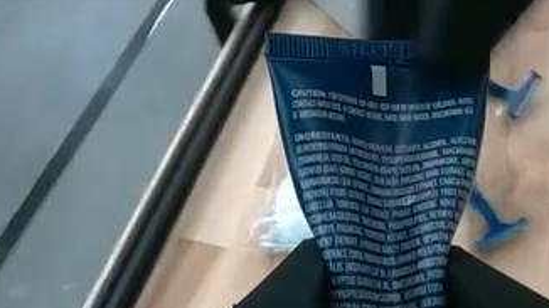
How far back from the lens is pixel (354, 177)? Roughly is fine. Roughly 10 cm.
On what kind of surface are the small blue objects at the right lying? A flat, light tan surface
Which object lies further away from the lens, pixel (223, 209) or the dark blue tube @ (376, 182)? Pixel (223, 209).
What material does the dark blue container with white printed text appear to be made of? The container appears to be made of flexible plastic.
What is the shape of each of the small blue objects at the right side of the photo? Each one is roughly T-shaped, with a slim handle and a wider head.
